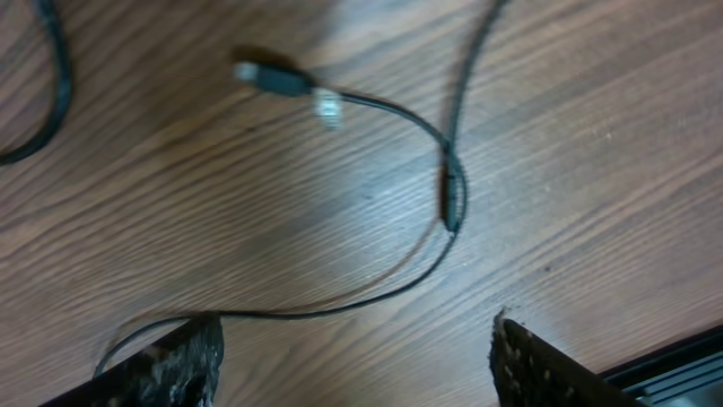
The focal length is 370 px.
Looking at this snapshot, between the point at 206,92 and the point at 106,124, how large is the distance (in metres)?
0.047

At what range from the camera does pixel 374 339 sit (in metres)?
0.268

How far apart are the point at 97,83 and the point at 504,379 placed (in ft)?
0.610

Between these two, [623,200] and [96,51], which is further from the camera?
[623,200]

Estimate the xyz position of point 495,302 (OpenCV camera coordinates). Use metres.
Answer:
(0.097, 0.071, 0.266)

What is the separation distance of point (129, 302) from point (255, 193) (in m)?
0.108

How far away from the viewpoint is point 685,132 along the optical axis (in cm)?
21.3

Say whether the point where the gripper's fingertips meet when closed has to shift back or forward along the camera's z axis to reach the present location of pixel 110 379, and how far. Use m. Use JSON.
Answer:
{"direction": "back", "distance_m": 0.035}

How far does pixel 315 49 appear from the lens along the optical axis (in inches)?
6.31

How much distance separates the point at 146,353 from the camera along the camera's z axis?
6.9 centimetres

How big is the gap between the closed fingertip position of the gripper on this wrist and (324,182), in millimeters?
111

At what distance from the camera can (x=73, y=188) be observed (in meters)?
0.176

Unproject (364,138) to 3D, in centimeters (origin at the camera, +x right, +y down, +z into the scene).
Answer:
(0.1, -3.3, 18.5)

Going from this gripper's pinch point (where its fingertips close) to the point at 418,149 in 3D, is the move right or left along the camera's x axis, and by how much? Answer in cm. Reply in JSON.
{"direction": "right", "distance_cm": 3.0}

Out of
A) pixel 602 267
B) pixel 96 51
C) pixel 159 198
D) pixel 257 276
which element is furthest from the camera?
pixel 602 267

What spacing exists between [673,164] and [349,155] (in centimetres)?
20.2

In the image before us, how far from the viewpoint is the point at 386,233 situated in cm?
21.9

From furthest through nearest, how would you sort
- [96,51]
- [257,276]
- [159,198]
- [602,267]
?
[602,267]
[257,276]
[159,198]
[96,51]

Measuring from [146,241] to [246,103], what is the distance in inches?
3.80

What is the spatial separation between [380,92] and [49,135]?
150mm

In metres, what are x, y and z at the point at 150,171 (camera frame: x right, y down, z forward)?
(-0.103, -0.016, 0.177)

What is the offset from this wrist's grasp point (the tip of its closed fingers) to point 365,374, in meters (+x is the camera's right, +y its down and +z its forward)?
(0.003, 0.101, 0.194)

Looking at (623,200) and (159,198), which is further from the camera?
(623,200)

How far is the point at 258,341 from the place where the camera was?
251 mm

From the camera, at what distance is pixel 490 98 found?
184mm

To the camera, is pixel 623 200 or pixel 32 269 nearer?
pixel 32 269

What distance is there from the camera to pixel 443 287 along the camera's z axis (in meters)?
0.250
